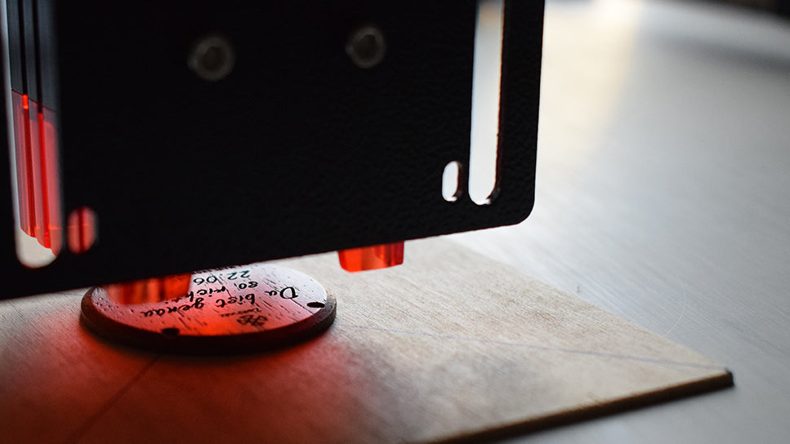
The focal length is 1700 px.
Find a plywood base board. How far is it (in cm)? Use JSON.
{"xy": [202, 422], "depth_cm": 33.2}
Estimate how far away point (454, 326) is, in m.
0.38
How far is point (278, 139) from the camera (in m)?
0.34
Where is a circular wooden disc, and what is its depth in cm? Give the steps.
Position in the image: (220, 313)
Opposite edges: (86, 323), (332, 302)
Size in pixels = √((332 − 86)² + (323 − 302)²) = 247 px
Real size ≈ 5.4 cm
Depth = focal length × real size / size in pixels = 1700 × 5.4 / 247 = 37.2 cm
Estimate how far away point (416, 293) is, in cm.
39.5
